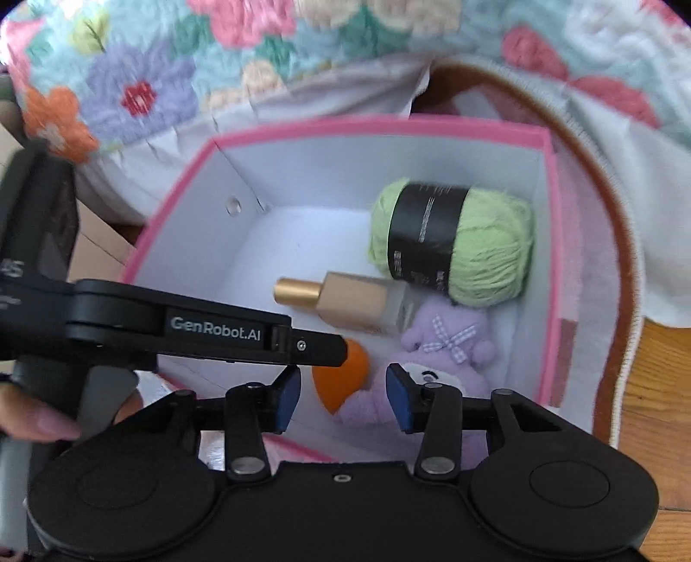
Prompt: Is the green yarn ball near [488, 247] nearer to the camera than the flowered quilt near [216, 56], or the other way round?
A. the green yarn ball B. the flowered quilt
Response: A. the green yarn ball

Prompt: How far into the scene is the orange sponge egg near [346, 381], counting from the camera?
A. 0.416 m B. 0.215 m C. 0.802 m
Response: B. 0.215 m

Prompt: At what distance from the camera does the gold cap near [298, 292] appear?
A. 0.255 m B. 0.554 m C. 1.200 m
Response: A. 0.255 m

